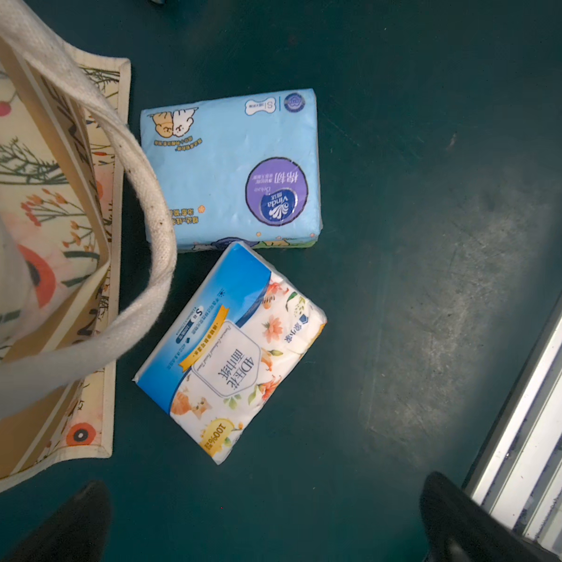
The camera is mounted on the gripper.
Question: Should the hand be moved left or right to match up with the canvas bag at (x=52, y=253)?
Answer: left

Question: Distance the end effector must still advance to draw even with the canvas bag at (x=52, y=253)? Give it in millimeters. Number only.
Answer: 75

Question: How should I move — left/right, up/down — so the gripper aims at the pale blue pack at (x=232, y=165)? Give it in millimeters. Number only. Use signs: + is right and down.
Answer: (-23, -64)

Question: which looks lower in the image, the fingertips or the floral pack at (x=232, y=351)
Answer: the fingertips

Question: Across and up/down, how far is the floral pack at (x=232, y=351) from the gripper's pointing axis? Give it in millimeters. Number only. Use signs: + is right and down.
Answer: (-22, 43)

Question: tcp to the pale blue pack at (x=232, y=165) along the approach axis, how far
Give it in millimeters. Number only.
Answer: 188

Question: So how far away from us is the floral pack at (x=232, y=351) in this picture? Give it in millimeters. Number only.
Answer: 219

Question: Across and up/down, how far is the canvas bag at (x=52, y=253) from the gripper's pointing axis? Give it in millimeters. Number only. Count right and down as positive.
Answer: (-97, -39)

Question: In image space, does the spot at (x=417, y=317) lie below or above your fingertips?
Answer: above

